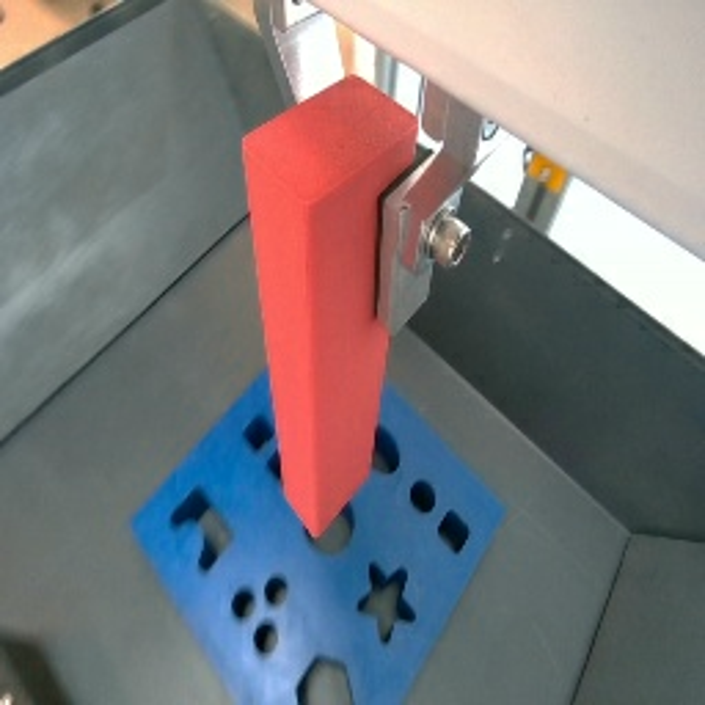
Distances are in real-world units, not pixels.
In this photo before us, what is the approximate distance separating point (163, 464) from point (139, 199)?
0.758 ft

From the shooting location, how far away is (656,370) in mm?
345

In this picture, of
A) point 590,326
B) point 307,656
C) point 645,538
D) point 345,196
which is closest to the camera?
point 345,196

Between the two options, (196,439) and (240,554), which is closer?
(240,554)

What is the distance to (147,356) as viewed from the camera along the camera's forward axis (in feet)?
1.564

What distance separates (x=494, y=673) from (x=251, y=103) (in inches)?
20.73

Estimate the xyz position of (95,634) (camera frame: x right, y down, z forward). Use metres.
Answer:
(-0.215, 0.183, 0.367)

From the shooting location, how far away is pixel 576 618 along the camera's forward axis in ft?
1.252

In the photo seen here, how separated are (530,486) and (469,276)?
0.169 metres

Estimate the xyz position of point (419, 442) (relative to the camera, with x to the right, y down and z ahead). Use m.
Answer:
(0.069, 0.061, 0.392)

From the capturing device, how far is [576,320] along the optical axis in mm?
373

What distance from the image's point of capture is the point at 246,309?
0.505 m

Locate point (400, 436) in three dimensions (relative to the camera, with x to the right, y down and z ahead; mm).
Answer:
(51, 58, 393)

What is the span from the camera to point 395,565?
1.141 ft

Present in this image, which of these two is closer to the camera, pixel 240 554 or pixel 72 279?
pixel 240 554

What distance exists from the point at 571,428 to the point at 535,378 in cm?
4.9

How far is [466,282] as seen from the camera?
43.1cm

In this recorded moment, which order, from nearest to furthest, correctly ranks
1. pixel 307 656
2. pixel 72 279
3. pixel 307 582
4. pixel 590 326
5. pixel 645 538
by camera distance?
pixel 307 656 < pixel 307 582 < pixel 590 326 < pixel 645 538 < pixel 72 279

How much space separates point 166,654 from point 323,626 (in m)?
0.144

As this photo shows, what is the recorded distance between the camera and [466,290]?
434 millimetres

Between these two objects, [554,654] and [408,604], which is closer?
[408,604]

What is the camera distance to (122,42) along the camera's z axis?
0.478 meters

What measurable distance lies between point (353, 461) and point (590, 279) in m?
0.266
